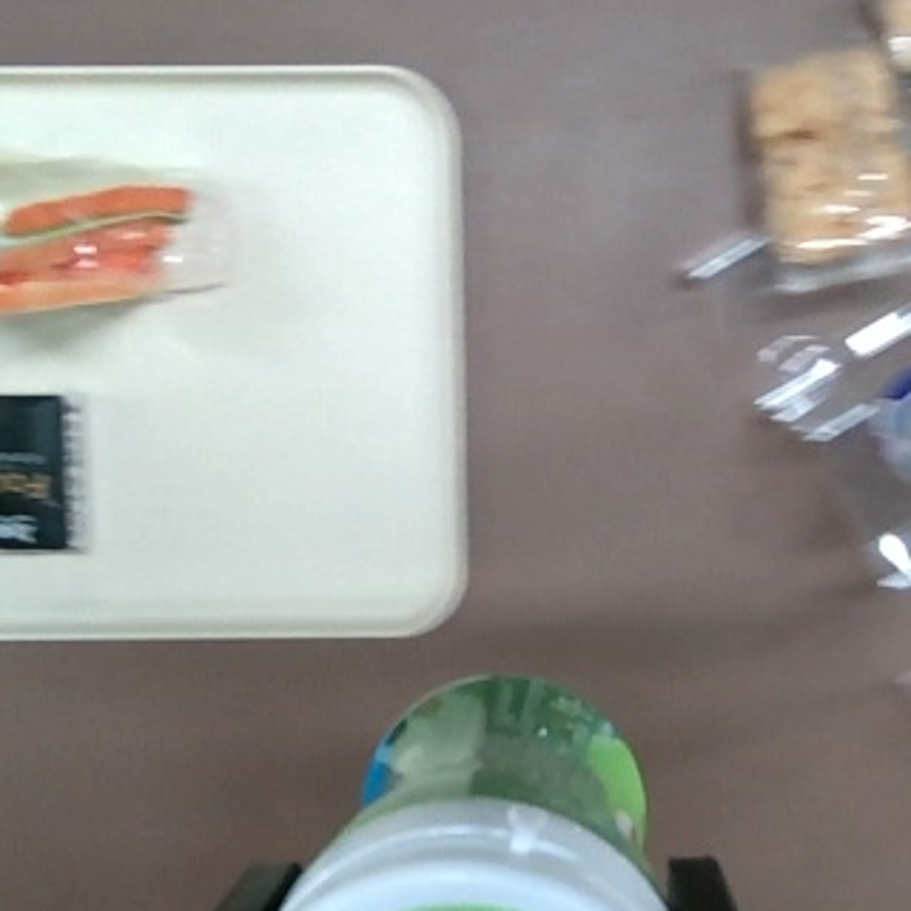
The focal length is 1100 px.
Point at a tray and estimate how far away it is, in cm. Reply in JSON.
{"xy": [271, 419], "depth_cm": 52.8}
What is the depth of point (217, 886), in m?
0.568
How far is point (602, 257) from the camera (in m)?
0.522
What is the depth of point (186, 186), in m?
0.509
